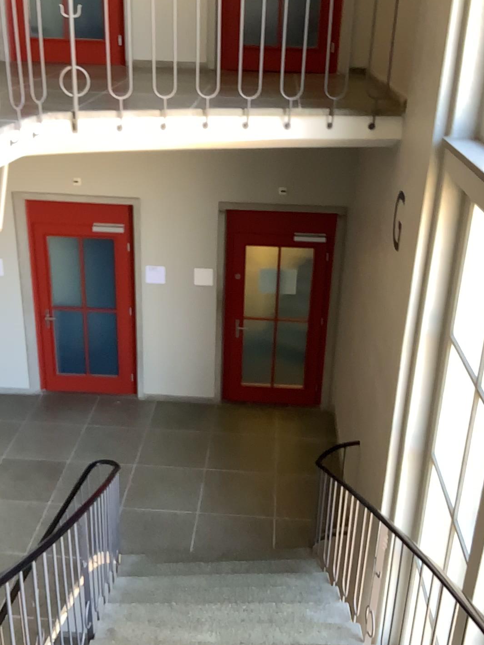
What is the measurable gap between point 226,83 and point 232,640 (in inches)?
136

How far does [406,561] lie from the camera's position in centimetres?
369

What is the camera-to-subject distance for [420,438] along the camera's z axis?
15.5ft

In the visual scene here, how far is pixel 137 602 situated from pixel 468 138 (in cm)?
343

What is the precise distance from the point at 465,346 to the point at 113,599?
2.68 metres

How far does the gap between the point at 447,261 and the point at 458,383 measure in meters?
0.73

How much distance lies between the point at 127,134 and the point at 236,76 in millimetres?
823

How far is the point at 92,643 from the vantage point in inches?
161

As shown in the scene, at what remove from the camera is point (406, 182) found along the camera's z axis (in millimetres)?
4946

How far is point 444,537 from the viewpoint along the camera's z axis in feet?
14.0

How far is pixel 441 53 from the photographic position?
406 cm

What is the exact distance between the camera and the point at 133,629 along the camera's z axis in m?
4.29

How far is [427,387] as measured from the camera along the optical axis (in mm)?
4666

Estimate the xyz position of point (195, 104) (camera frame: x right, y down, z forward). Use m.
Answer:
(-0.31, -1.46, 4.82)

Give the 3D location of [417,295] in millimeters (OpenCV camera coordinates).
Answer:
(1117, -176, 4673)

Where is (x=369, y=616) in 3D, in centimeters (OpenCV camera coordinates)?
(76, 174, 441)

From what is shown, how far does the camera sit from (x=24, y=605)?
2888mm
